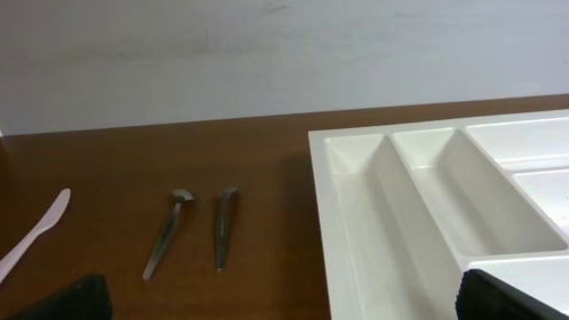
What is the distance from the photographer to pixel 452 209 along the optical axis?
386 millimetres

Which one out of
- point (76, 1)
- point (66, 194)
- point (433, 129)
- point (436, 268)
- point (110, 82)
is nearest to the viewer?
point (436, 268)

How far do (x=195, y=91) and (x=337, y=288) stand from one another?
1.537 feet

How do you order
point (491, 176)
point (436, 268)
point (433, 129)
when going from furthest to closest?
point (433, 129), point (491, 176), point (436, 268)

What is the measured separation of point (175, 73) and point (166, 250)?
0.344m

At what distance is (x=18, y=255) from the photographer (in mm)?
375

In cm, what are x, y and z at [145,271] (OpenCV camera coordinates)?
(-12.8, 10.3, 33.8)

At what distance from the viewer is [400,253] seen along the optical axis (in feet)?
1.098

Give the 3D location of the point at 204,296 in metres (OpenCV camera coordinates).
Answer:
(-0.067, 0.115, 0.308)

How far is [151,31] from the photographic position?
1.897 ft

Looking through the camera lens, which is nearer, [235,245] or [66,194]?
[235,245]

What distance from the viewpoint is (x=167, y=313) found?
29.6 centimetres

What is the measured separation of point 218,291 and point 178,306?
3.4 centimetres

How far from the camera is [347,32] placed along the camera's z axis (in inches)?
22.49

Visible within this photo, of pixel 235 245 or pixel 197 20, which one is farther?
pixel 197 20

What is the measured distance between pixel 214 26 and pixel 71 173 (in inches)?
11.86

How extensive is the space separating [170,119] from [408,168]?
0.439m

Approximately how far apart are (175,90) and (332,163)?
325mm

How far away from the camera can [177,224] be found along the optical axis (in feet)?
1.300

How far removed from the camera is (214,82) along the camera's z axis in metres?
0.615

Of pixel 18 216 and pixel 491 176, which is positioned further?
pixel 18 216

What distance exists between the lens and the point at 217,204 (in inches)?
16.62

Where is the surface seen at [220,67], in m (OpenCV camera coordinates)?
(-0.105, -0.151, 0.602)
